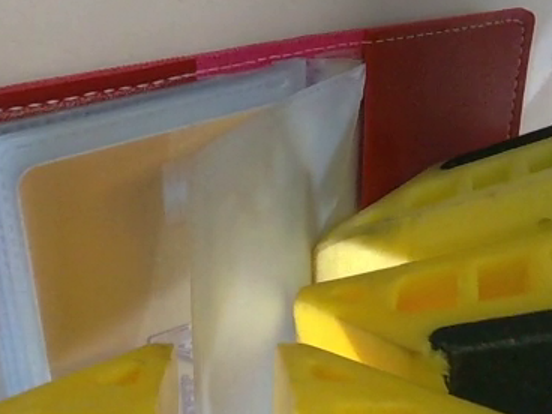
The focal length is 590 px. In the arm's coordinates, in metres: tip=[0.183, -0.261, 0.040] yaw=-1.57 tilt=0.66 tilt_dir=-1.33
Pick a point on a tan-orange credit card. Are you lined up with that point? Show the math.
Tan-orange credit card: at (95, 245)
Spot straight below the gripper: (182, 337)
Error right in the picture ≈ -0.014 m
Error up in the picture ≈ 0.022 m
Picture right, in the arm's axes = (cos(yaw), sin(yaw)) = (cos(-1.57), sin(-1.57)) = (0.001, -1.000)
Picture up, in the arm's axes = (-sin(yaw), cos(yaw)) = (1.000, 0.001)
Move = error right × picture right + error up × picture up = -0.014 × (0.001, -1.000) + 0.022 × (1.000, 0.001) = (0.022, 0.014) m
New position = tip + move = (0.183, -0.261) + (0.022, 0.014) = (0.205, -0.247) m
Length of the move = √(0.022² + 0.014²) = 0.026 m
Lined up (within 0.02 m)? 0.026 ≥ 0.02, so no
